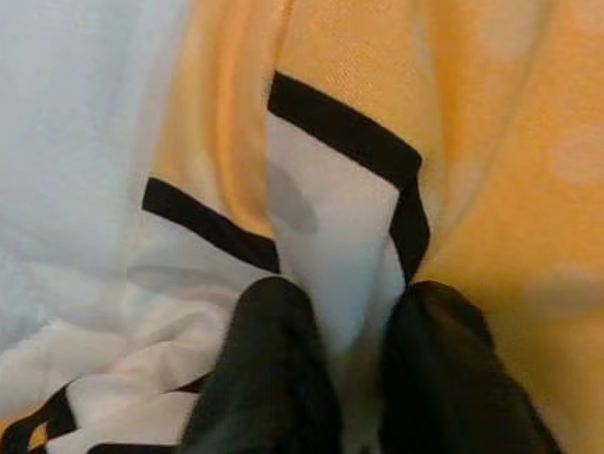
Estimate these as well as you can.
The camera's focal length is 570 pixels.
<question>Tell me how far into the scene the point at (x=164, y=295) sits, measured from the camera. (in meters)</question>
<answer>0.107 meters</answer>
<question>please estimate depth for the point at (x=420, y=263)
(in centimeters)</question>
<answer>8.6 centimeters</answer>
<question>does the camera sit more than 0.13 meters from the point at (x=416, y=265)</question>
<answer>No</answer>
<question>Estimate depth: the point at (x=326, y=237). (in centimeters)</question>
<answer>8.1 centimeters</answer>
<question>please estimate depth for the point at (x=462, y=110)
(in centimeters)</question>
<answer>8.4 centimeters</answer>
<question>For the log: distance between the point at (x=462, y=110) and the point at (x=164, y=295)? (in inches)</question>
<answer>2.5 inches</answer>
